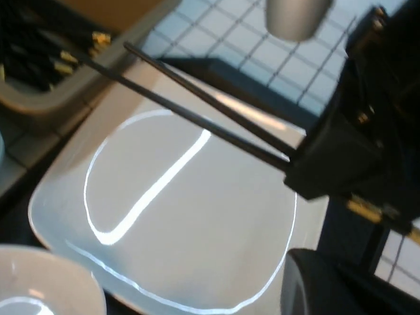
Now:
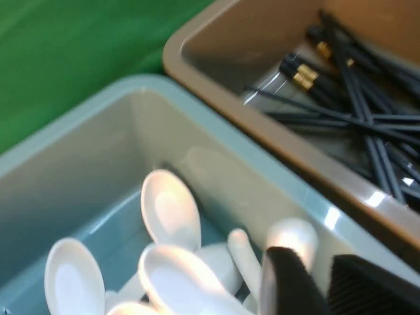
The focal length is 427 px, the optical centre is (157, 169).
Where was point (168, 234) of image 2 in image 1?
out of view
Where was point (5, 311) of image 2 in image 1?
out of view
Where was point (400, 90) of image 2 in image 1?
[27, 11]
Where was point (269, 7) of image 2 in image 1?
out of view
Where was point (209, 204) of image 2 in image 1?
out of view
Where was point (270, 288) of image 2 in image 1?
on the gripper
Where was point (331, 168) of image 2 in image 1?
out of view
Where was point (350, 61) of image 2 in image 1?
out of view
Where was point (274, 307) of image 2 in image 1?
on the gripper
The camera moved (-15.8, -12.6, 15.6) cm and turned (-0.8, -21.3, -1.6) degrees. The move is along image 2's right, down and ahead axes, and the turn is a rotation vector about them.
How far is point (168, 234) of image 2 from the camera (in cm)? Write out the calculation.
Same point in image 1: out of view, so can't triangulate
Estimated depth ≈ 30.8 cm
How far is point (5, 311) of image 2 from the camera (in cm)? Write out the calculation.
Same point in image 1: out of view, so can't triangulate
Estimated depth ≈ 31.7 cm
